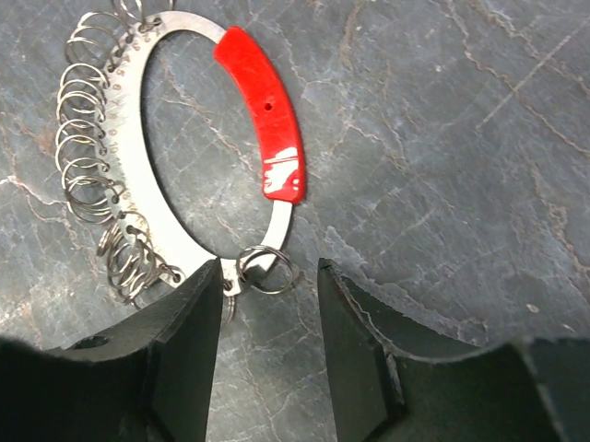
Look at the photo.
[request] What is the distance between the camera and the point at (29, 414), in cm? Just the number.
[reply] 3.5
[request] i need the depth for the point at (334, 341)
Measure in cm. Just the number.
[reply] 10.5
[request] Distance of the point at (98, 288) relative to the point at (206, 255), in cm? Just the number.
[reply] 5.8
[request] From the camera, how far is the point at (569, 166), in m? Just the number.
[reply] 0.144
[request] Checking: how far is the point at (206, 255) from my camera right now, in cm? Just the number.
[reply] 17.0
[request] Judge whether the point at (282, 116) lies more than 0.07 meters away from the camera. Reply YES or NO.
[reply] YES
